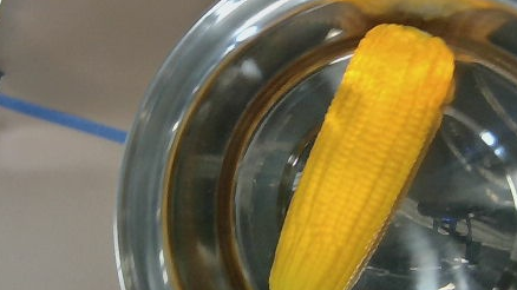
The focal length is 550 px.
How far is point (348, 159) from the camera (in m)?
0.260
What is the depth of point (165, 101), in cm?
26.3
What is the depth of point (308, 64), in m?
0.306
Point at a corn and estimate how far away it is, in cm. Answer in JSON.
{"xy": [384, 116], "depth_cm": 25.6}
